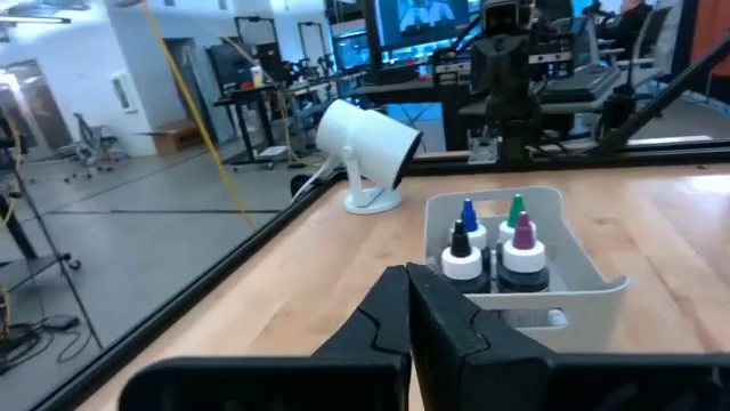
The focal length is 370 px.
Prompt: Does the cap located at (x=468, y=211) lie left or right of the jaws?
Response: right

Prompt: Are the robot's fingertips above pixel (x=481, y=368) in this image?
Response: yes

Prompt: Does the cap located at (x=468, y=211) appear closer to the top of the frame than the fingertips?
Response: yes

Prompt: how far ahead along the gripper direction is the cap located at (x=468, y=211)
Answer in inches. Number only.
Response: 7.3

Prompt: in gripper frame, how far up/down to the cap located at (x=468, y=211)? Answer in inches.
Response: down by 1.9

